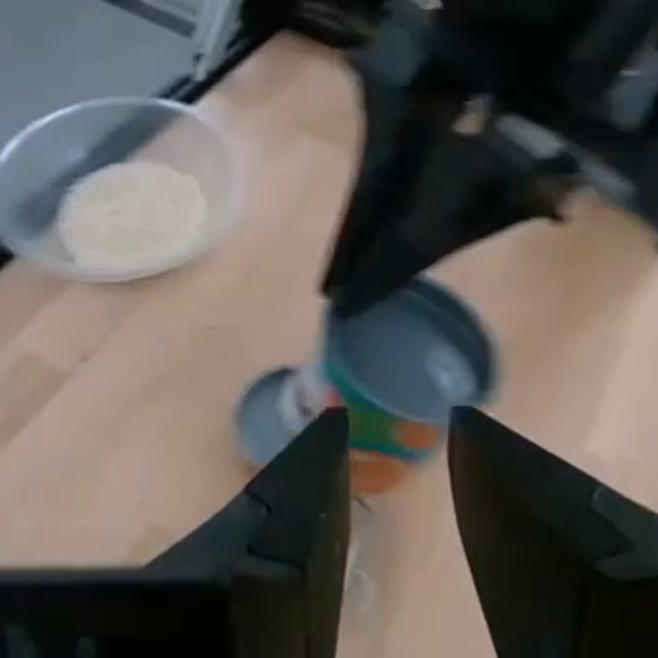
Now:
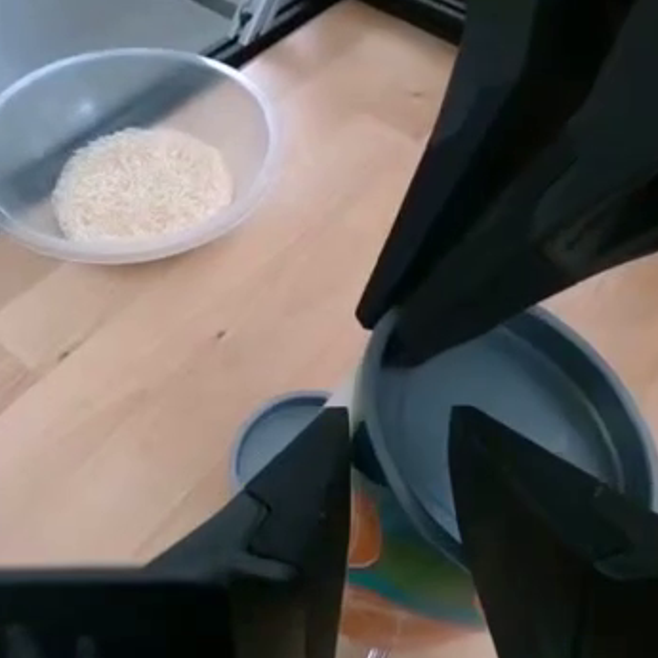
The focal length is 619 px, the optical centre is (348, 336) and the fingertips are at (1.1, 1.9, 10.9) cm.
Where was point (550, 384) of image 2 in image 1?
[447, 329]
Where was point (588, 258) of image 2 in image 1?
[447, 243]
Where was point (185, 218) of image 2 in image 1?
[172, 237]
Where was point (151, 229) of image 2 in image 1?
[145, 249]
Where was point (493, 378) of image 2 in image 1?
[410, 333]
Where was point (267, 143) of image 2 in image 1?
[231, 168]
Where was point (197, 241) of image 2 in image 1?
[184, 256]
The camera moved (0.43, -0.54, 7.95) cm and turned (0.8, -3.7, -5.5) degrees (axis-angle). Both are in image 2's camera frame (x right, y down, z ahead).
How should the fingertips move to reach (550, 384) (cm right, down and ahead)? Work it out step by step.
Same point in image 1: (447, 329)
Lens distortion: small
Corrected for the turn = (447, 329) rotated by (-0.8, 3.7, 5.5) degrees = (488, 349)
Shift in x = 488 - 550 = -62 px
Pixels from centre = 488 - 348 = 140 px
Depth = (focal length × move right - pixels from centre × move ahead) / shift = (619 × 0.43 - 140 × 7.95) / (-62) = (266.17 - 1113) / (-62) = -846.83 / (-62) = 13.7 cm
Right of the camera = (x - centre x) × depth / focal length = (550 - 348) × 13.7 / 619 = 4.5 cm
Down from the camera = (y - centre y) × depth / focal length = (384 - 336) × 13.7 / 619 = 1.1 cm
From the fingertips = (right, down, depth) - fingertips = (4.5, 1.1, 13.7) - (1.1, 1.9, 10.9) = (3.4, -0.8, 2.8) cm
If I closed now, would that point be between the fingertips? no
